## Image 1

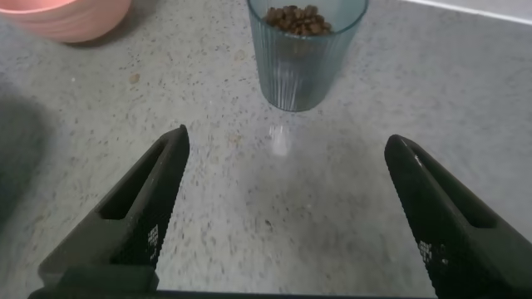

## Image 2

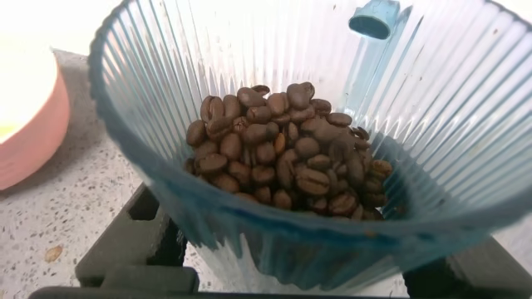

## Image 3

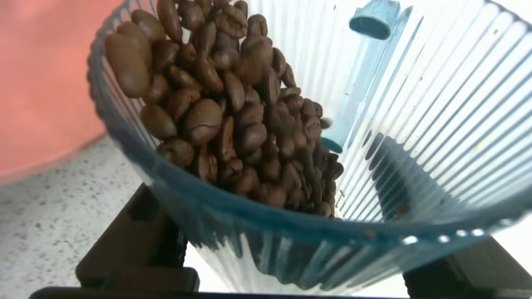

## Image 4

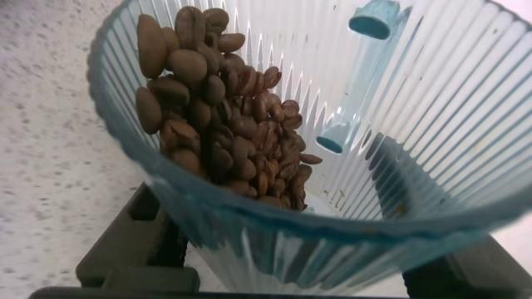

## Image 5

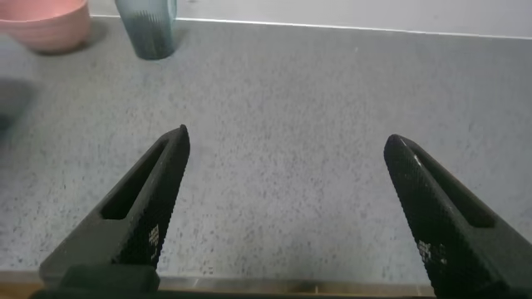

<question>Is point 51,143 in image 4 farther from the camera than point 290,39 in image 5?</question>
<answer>No.</answer>
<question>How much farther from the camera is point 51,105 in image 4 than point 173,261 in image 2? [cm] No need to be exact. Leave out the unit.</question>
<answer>8</answer>
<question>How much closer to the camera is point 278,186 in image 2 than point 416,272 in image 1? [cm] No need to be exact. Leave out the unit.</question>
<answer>11</answer>
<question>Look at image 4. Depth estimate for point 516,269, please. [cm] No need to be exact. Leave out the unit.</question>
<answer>7</answer>
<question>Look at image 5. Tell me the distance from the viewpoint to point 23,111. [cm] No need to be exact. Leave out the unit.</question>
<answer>39</answer>
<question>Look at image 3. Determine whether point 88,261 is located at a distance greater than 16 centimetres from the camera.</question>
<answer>No.</answer>
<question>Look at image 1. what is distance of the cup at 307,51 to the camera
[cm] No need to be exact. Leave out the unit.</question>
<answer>18</answer>
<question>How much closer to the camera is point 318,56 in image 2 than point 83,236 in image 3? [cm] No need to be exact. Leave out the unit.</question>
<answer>5</answer>
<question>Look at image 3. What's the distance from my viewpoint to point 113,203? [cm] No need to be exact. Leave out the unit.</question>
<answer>23</answer>
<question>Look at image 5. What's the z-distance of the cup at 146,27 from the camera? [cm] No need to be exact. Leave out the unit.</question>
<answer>45</answer>
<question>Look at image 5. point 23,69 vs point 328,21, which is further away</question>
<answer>point 328,21</answer>
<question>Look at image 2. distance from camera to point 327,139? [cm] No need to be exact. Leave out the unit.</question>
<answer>11</answer>
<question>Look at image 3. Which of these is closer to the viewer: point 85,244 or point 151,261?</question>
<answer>point 151,261</answer>
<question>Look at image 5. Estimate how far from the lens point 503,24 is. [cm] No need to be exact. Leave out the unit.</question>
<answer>61</answer>
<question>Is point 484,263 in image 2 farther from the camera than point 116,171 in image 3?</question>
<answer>No.</answer>
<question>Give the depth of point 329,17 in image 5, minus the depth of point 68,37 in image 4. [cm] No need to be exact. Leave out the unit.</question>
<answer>43</answer>
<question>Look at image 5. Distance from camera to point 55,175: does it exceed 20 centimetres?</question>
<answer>Yes.</answer>
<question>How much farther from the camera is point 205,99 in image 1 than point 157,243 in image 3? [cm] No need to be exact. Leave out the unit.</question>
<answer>21</answer>
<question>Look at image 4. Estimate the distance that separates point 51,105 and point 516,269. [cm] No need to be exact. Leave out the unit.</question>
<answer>22</answer>
